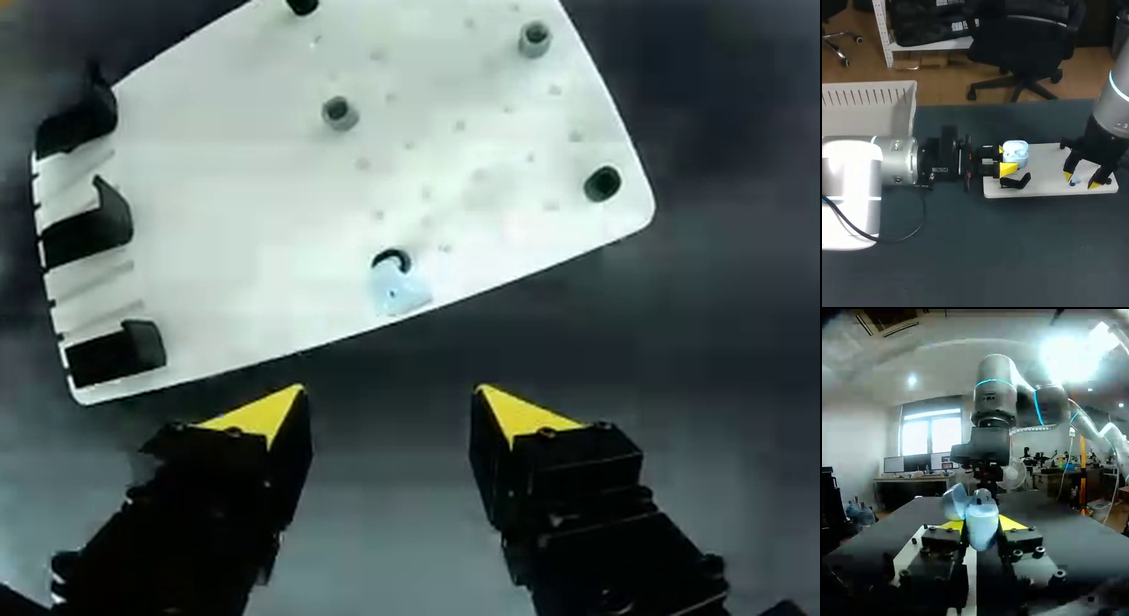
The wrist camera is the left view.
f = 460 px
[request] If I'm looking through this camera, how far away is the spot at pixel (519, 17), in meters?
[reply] 0.151 meters
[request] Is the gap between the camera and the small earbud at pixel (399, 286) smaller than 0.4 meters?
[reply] yes
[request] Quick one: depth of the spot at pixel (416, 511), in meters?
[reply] 0.180 meters
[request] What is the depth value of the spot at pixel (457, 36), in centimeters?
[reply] 15.6 centimeters
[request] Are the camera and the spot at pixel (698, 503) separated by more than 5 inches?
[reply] yes
